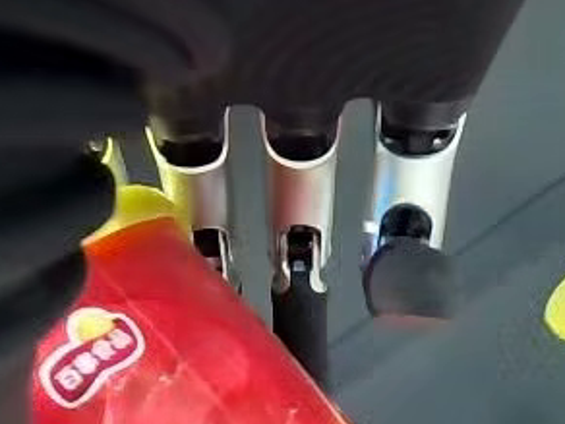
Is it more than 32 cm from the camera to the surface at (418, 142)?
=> No
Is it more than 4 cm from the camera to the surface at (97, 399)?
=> Yes
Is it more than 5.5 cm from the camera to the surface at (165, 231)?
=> Yes
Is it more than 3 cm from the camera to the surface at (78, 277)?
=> Yes
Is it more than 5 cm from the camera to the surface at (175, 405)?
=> Yes
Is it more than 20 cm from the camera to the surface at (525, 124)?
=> Yes
